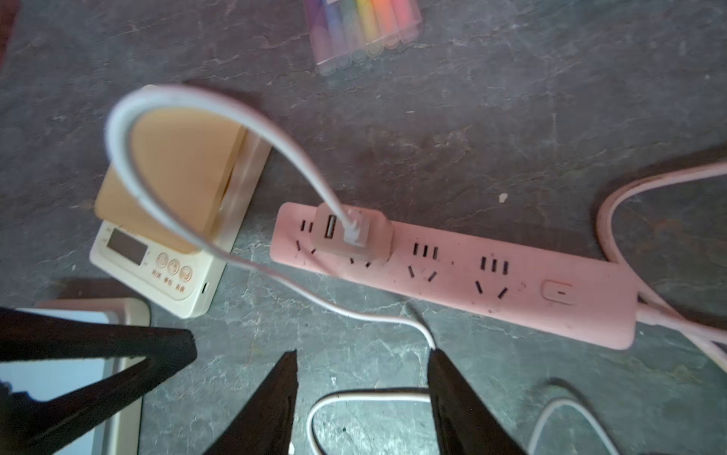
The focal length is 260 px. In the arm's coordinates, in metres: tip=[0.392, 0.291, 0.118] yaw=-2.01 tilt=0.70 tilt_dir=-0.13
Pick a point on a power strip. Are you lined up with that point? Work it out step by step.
Power strip: pixel (569, 296)
Going straight down, the gripper lands at: (394, 323)
Gap right in the picture ≈ 0.104 m
Gap up in the picture ≈ 0.023 m
Picture right, in the arm's axes = (cos(yaw), sin(yaw)) = (cos(-2.01), sin(-2.01)) = (-0.425, -0.905)
Picture up, in the arm's axes = (-sin(yaw), cos(yaw)) = (0.905, -0.425)
Move = gap right × picture right + gap up × picture up = 0.104 × (-0.425, -0.905) + 0.023 × (0.905, -0.425) = (-0.023, -0.104) m
Target = tip + move = (0.392, 0.291) + (-0.023, -0.104) = (0.369, 0.187) m
Length of the move = √((-0.023)² + (-0.104)²) = 0.107 m
Lined up (within 0.02 m)? 0.107 ≥ 0.02, so no
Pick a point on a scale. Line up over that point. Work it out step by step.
Scale: pixel (175, 277)
Going straight down, the gripper lands at: (394, 323)
Gap right in the picture ≈ -0.187 m
Gap up in the picture ≈ 0.031 m
Picture right, in the arm's axes = (cos(yaw), sin(yaw)) = (cos(-2.01), sin(-2.01)) = (-0.425, -0.905)
Picture up, in the arm's axes = (-sin(yaw), cos(yaw)) = (0.905, -0.425)
Move = gap right × picture right + gap up × picture up = -0.187 × (-0.425, -0.905) + 0.031 × (0.905, -0.425) = (0.108, 0.156) m
Target = tip + move = (0.392, 0.291) + (0.108, 0.156) = (0.500, 0.447) m
Length of the move = √(0.108² + 0.156²) = 0.190 m
Lined up already (within 0.02 m)? 0.190 ≥ 0.02, so no
